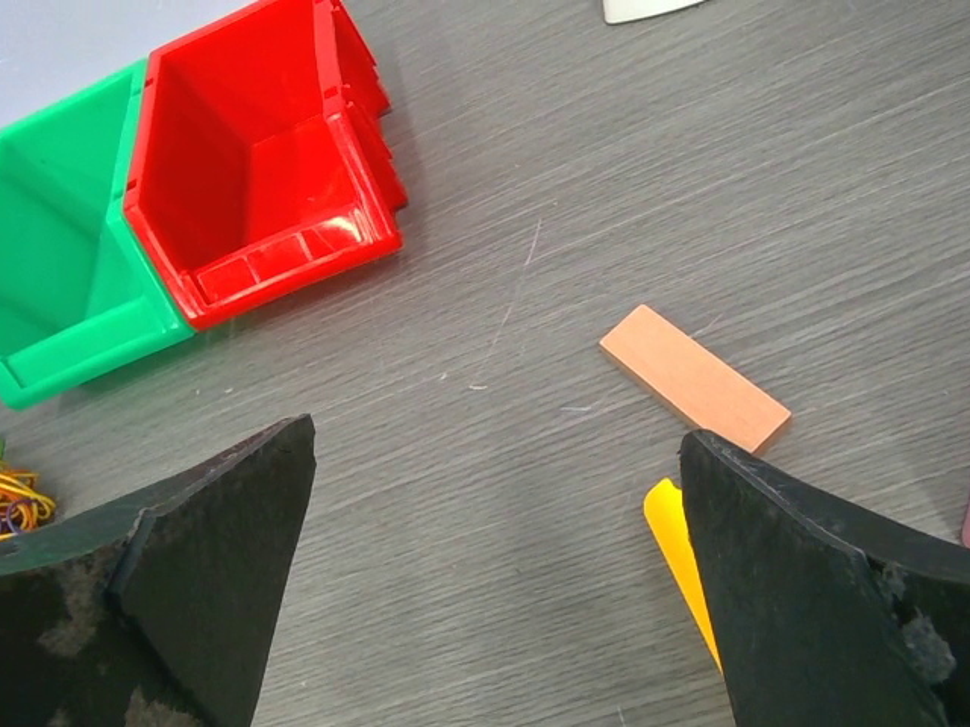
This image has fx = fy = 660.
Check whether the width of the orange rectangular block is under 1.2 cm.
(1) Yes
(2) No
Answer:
2
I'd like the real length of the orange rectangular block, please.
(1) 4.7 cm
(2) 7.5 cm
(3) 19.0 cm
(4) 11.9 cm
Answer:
2
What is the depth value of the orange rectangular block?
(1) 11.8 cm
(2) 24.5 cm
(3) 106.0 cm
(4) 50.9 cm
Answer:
2
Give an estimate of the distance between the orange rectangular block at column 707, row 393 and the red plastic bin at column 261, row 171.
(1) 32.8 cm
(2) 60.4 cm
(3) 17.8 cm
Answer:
1
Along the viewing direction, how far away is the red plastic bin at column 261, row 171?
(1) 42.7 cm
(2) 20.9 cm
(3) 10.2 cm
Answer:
1
